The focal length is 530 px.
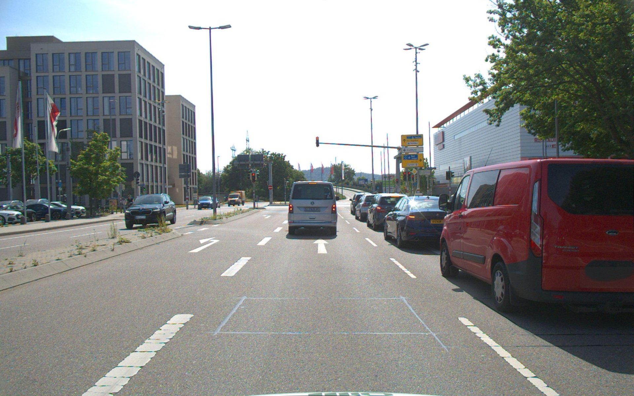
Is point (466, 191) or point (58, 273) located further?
point (58, 273)

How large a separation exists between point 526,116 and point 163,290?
35495 mm

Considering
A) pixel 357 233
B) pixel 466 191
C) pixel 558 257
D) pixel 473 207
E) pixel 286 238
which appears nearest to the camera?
pixel 558 257

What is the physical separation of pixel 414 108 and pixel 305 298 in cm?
4360

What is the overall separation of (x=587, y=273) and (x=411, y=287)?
2.91 metres

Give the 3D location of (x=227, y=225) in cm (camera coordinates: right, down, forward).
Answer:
(-468, 142, 2622)

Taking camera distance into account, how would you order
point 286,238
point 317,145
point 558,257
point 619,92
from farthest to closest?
1. point 317,145
2. point 619,92
3. point 286,238
4. point 558,257

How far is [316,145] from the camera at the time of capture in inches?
1894

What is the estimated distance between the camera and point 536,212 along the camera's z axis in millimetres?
6576

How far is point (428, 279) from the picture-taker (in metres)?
9.59

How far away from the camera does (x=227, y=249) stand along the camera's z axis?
14.5 m

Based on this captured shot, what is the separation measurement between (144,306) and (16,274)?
314 cm

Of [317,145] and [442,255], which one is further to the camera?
[317,145]

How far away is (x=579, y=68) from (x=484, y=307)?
20916 mm

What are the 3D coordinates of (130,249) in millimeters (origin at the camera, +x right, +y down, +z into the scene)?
(-4928, 1360, 13746)

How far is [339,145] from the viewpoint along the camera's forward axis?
48399 mm

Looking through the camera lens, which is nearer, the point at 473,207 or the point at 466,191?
the point at 473,207

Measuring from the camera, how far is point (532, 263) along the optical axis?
6.52 meters

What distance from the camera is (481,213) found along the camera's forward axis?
26.2 ft

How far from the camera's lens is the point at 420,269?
35.3 feet

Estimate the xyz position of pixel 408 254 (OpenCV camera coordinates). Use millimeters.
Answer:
(2175, 1446, 13472)

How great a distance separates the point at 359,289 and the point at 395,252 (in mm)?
5538

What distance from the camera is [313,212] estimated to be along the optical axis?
19499 millimetres
